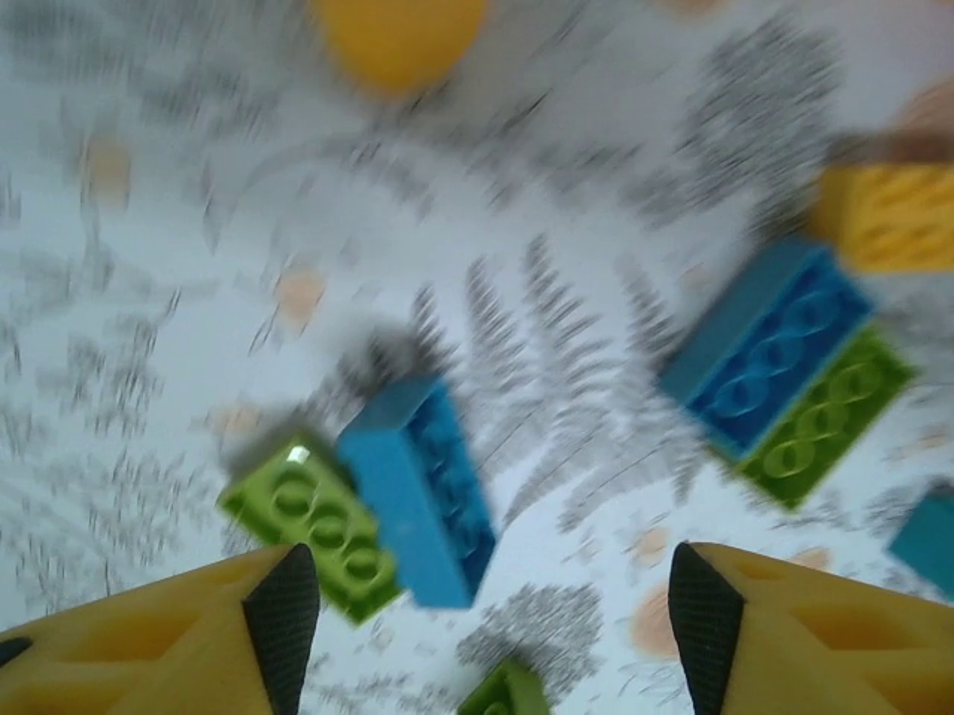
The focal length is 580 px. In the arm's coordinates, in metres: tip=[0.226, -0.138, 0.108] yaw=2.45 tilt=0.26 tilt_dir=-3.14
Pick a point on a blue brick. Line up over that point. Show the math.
Blue brick: pixel (421, 493)
Where the gripper would land: (433, 399)
Error right in the picture ≈ -0.006 m
Error up in the picture ≈ -0.019 m
Picture right, in the arm's axes = (cos(yaw), sin(yaw)) = (cos(2.45), sin(2.45)) = (-0.770, 0.638)
Picture up, in the arm's axes = (-sin(yaw), cos(yaw)) = (-0.638, -0.770)
Move = error right × picture right + error up × picture up = -0.006 × (-0.770, 0.638) + (-0.019) × (-0.638, -0.770) = (0.017, 0.011) m
New position = tip + move = (0.226, -0.138) + (0.017, 0.011) = (0.243, -0.127) m
Length of the move = √(0.017² + 0.011²) = 0.02025 m
Already lined up (within 0.02 m)? 0.02025 ≥ 0.02, so no
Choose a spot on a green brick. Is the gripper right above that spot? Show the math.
Green brick: pixel (306, 522)
Where the gripper would land: (433, 399)
Error right in the picture ≈ -0.040 m
Error up in the picture ≈ -0.040 m
Picture right, in the arm's axes = (cos(yaw), sin(yaw)) = (cos(2.45), sin(2.45)) = (-0.770, 0.638)
Picture up, in the arm's axes = (-sin(yaw), cos(yaw)) = (-0.638, -0.770)
Move = error right × picture right + error up × picture up = -0.040 × (-0.770, 0.638) + (-0.040) × (-0.638, -0.770) = (0.056, 0.005) m
New position = tip + move = (0.226, -0.138) + (0.056, 0.005) = (0.282, -0.133) m
Length of the move = √(0.056² + 0.005²) = 0.056 m
Lined up (within 0.02 m)? 0.056 ≥ 0.02, so no
